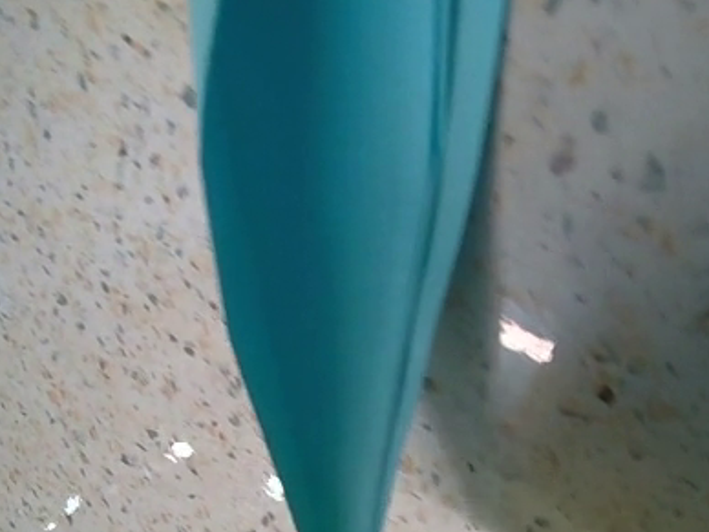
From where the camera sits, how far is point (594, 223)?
0.08m

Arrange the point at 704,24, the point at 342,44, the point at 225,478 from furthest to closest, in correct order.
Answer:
the point at 225,478 → the point at 342,44 → the point at 704,24

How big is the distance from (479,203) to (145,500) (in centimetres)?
11.8

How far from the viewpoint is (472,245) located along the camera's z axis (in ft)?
0.29

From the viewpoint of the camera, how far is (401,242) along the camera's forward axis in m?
0.09

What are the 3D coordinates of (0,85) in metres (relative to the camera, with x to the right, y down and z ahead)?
(-0.075, -0.038, 0.155)

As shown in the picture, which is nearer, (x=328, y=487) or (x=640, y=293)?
(x=640, y=293)

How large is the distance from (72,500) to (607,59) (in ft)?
0.59

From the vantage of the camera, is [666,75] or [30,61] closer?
[666,75]

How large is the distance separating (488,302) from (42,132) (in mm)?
104

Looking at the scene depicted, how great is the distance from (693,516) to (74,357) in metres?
0.14

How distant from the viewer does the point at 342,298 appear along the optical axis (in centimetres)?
9.8

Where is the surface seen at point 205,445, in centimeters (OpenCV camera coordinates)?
(-3.0, 3.6, 14.1)

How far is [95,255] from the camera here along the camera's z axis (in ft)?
0.49

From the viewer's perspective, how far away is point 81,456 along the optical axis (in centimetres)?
18.1

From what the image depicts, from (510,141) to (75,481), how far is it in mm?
157

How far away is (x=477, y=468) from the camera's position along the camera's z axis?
0.321 ft

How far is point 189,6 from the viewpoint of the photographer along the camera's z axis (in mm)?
111

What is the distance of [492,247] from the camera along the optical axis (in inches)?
3.45

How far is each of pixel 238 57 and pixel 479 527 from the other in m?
0.07

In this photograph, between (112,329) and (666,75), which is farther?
(112,329)

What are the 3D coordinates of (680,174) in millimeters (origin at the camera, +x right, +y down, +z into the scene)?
(33, -9, 72)

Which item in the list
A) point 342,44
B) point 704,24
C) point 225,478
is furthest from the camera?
point 225,478
